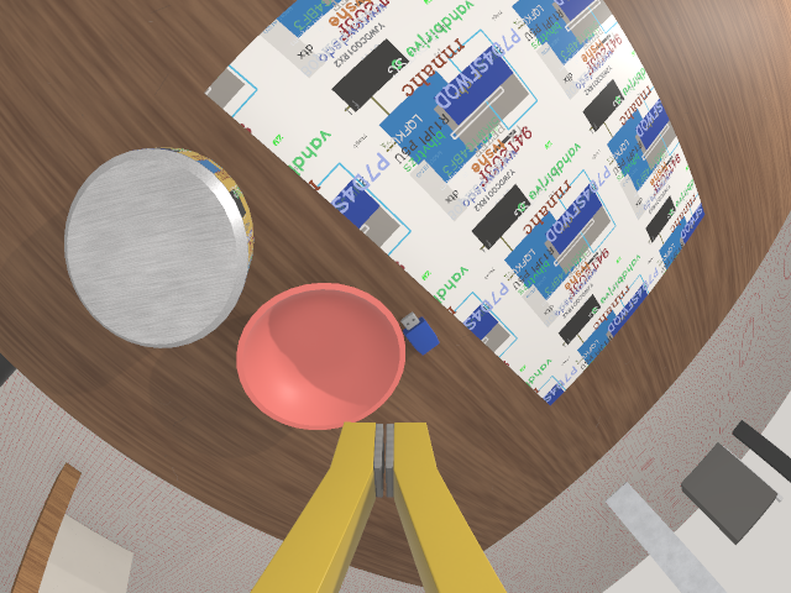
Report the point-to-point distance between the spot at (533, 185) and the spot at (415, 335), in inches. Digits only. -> 4
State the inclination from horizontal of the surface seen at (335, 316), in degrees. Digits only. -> 2
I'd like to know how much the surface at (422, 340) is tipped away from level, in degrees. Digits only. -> 1
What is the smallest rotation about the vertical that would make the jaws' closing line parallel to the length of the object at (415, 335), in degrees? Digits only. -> 57
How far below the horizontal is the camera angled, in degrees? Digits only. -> 63
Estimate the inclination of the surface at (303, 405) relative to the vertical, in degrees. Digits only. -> 33
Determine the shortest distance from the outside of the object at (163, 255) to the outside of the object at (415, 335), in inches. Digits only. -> 3
